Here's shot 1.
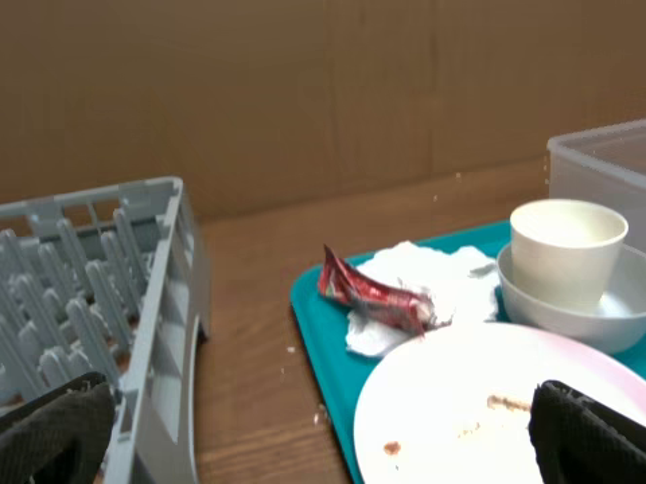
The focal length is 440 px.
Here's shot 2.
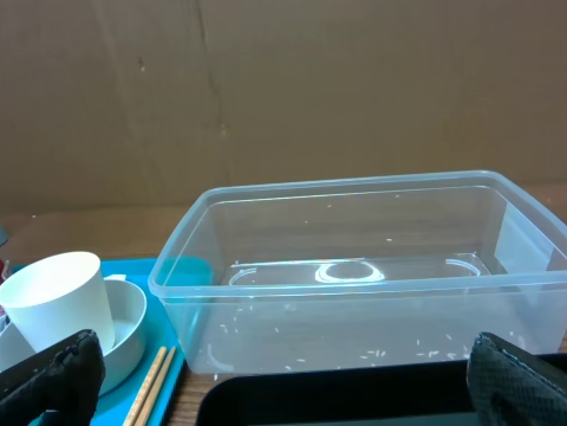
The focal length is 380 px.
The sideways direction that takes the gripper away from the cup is right.
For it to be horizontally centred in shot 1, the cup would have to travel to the left.
